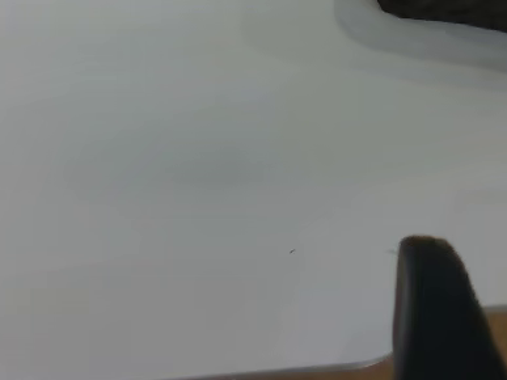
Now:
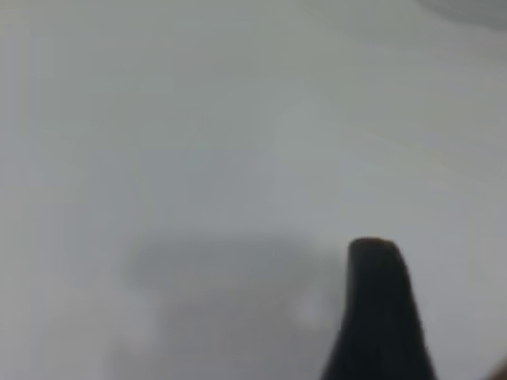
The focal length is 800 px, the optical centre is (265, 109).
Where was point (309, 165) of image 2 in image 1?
[245, 162]
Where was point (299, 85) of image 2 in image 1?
[239, 95]
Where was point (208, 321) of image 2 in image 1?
[140, 298]
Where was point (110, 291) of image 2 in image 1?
[47, 267]
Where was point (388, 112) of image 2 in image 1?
[317, 120]
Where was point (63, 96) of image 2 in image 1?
[23, 94]
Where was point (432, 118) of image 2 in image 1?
[357, 127]
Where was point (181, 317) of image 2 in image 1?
[114, 294]
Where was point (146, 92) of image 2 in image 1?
[99, 94]
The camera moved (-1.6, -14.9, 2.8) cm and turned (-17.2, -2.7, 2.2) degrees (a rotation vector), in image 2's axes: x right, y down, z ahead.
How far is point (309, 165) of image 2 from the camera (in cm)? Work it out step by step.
In image 1: (245, 162)
Lens distortion: small
Corrected for the turn = (245, 162) rotated by (17.2, 2.7, -2.2) degrees = (280, -82)
Parallax in y = -82 - 165 = -247 px
Pixels from centre = -82 - 109 = -191 px
Depth = (focal length * move down - pixels from centre * move ahead) / parallax = (800 * (-14.9) - (-191) * 2.8) / (-247) = (-11920 - (-534.8)) / (-247) = -11385.2 / (-247) = 46.1 cm
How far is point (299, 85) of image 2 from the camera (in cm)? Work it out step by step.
In image 1: (239, 95)
Lens distortion: small
Corrected for the turn = (239, 95) rotated by (17.2, 2.7, -2.2) degrees = (271, -154)
Parallax in y = -154 - 85 = -239 px
Pixels from centre = -154 - 109 = -263 px
Depth = (focal length * move down - pixels from centre * move ahead) / parallax = (800 * (-14.9) - (-263) * 2.8) / (-239) = (-11920 - (-736.4)) / (-239) = -11183.6 / (-239) = 46.8 cm
